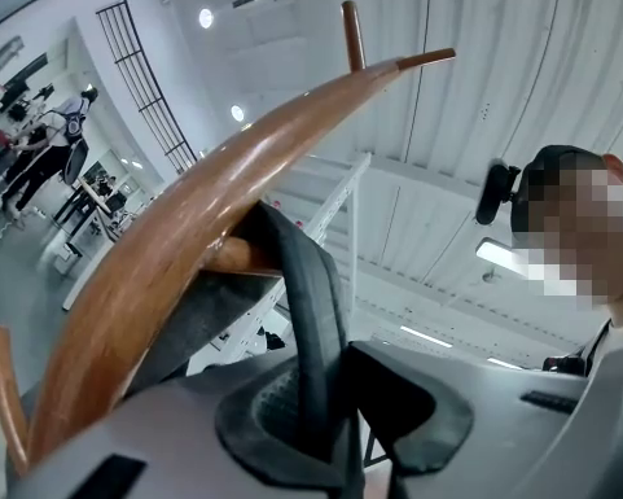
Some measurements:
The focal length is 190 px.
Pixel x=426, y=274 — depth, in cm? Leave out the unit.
264
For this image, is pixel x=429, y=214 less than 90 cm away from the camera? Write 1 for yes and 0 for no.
0
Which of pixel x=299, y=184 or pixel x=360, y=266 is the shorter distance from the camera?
pixel x=299, y=184
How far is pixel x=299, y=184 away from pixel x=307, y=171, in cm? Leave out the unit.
11
